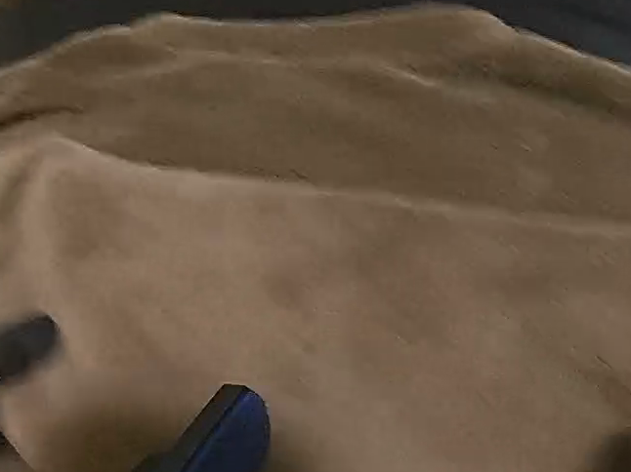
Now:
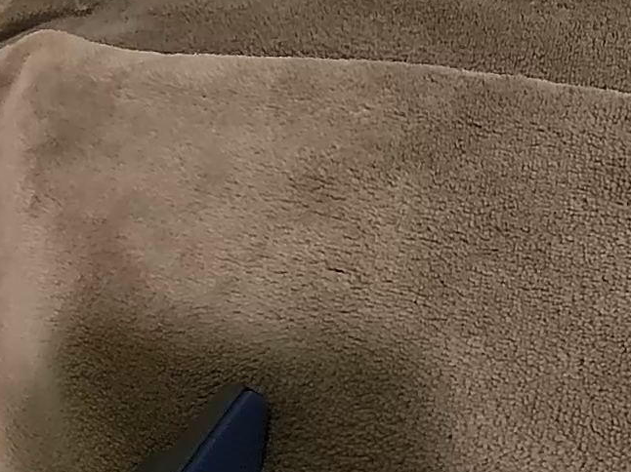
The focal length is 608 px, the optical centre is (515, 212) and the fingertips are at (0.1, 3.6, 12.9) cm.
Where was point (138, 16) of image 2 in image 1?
[130, 123]
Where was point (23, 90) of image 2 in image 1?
[43, 193]
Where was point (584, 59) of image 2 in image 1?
[488, 177]
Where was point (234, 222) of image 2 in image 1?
[221, 309]
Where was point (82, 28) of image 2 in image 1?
[82, 129]
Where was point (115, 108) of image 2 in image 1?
[125, 215]
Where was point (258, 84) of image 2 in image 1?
[237, 202]
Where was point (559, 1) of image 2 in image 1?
[471, 125]
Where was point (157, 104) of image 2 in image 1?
[159, 214]
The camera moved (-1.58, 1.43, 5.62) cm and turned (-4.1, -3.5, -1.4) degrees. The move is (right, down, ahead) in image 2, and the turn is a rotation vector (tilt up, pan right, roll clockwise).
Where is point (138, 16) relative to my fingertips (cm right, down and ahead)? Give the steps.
Same point in image 1: (130, 123)
Lens distortion: too large to triangulate
Estimated depth ≈ 18.5 cm
Right of the camera ≈ -14.0 cm
Down from the camera ≈ -7.3 cm
Offset = (right, down, depth) − fingertips = (-14.0, -7.3, 18.5) − (0.1, 3.6, 12.9) = (-14.1, -10.9, 5.6) cm
Between the fingers? no
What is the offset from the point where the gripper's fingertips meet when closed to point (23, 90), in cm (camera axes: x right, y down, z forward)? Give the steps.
Same point in image 1: (43, 193)
Lens distortion: too large to triangulate
Estimated depth ≈ 14.0 cm
Right of the camera ≈ -15.4 cm
Down from the camera ≈ -3.8 cm
Offset = (right, down, depth) − fingertips = (-15.4, -3.8, 14.0) − (0.1, 3.6, 12.9) = (-15.5, -7.4, 1.1) cm
Between the fingers? no
